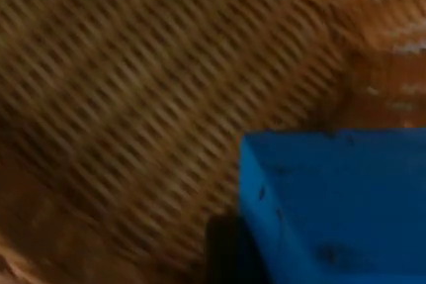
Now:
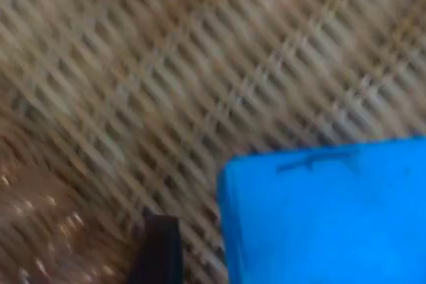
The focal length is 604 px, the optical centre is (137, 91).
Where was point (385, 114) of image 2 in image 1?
[170, 44]
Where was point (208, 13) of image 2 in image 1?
out of view
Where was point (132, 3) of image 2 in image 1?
out of view
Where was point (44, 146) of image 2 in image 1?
out of view
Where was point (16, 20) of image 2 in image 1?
out of view
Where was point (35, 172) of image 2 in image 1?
out of view
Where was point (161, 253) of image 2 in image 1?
on the gripper
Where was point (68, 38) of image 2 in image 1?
out of view
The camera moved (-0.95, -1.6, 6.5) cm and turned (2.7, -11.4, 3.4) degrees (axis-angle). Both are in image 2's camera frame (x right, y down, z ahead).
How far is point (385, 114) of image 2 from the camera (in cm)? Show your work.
Same point in image 1: (170, 44)
Lens distortion: small
Corrected for the turn = (170, 44) rotated by (-2.7, 11.4, -3.4) degrees = (291, 66)
Parallax in x = 291 − 385 = -94 px
Pixels from centre = 291 − 137 = 154 px
Depth = (focal length × move right − pixels from centre × move ahead) / parallax = (604 × (-0.95) − 154 × 6.5) / (-94) = (-573.8 − 1001) / (-94) = -1574.8 / (-94) = 16.8 cm
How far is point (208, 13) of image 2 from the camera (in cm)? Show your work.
Same point in image 1: out of view, so can't triangulate
Depth ≈ 18.0 cm
